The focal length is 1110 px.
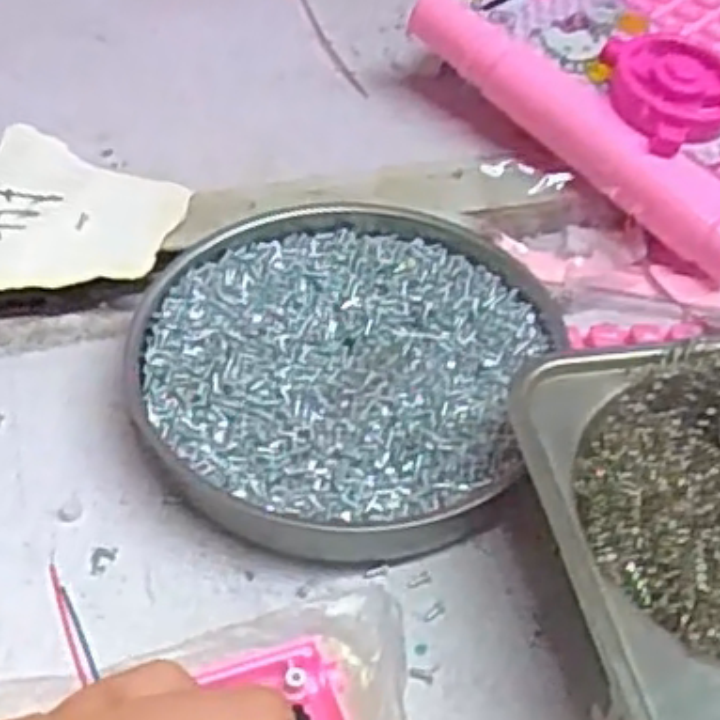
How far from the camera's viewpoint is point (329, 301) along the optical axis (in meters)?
0.38

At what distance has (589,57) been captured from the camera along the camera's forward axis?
42.8 cm

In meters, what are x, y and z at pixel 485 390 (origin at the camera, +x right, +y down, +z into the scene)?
(0.040, 0.009, 0.350)

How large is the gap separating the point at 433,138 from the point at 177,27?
137mm

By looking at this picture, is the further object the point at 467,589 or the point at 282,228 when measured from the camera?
the point at 282,228

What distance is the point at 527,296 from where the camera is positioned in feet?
1.22

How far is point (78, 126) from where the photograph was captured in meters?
0.44

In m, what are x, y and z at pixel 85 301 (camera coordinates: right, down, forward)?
(-0.097, -0.021, 0.394)

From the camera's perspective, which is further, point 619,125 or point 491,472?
point 619,125

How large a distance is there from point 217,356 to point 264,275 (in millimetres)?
41

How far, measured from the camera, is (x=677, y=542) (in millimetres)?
280

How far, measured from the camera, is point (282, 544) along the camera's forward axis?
1.055 feet

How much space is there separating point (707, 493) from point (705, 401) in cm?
3.8

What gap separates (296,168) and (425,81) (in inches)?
3.23

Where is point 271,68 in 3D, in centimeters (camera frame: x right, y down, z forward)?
(-3.8, -12.7, 48.6)

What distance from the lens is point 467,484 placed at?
0.32 metres

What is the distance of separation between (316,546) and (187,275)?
0.11 m

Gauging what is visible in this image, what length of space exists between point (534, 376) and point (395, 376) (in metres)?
0.06

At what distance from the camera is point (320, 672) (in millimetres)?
259

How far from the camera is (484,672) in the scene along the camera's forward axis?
30.4cm

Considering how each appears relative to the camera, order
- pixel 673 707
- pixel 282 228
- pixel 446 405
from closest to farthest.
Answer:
1. pixel 673 707
2. pixel 446 405
3. pixel 282 228

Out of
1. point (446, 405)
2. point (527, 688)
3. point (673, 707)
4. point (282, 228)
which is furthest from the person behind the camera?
point (282, 228)

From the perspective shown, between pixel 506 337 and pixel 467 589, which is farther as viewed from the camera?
pixel 506 337
